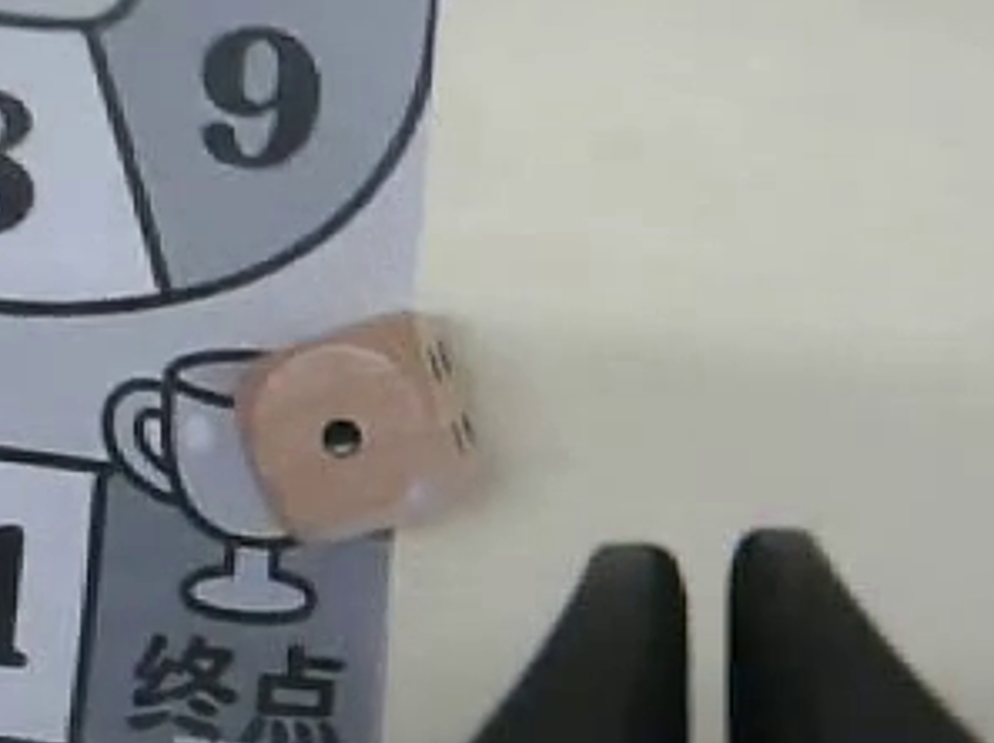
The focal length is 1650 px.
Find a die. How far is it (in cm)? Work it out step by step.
Pixel: (356, 416)
Edge pixels: (252, 458), (462, 402)
Span in pixels = √((462 - 252)² + (458 - 402)²) = 217 px
Actual span ≈ 3.2 cm
Distance = focal length · actual span / span in pixels = 1650 · 3.2 / 217 = 24.3 cm
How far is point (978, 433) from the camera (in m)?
0.266
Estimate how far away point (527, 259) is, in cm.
26.7
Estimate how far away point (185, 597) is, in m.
0.270
